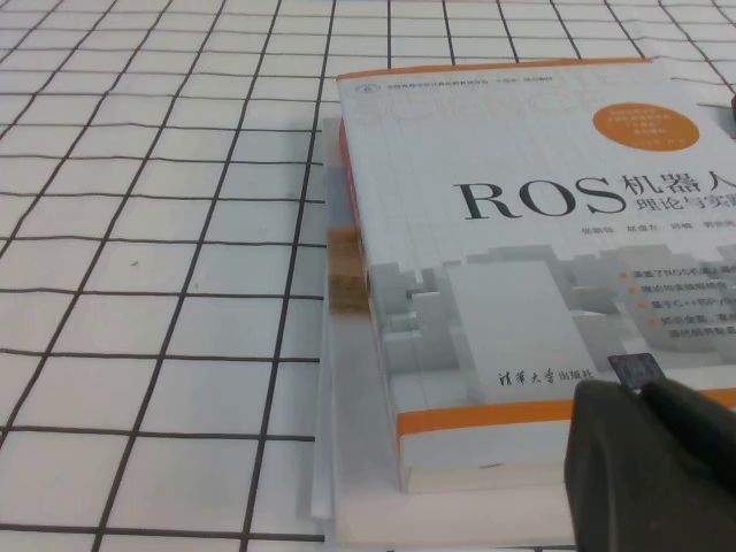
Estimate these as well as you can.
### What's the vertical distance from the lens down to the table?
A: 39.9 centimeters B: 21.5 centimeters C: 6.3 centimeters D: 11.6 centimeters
B

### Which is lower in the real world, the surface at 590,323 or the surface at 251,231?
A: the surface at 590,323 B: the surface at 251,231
B

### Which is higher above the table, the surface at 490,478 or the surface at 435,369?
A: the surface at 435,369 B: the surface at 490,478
A

